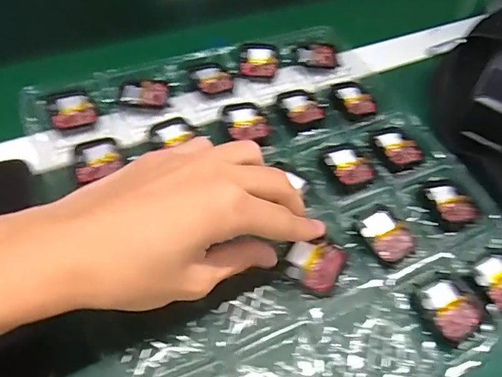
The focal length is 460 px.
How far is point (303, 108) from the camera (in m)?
0.41
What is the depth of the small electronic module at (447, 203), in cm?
37.0
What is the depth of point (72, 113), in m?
0.38
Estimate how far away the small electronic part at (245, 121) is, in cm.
39.2
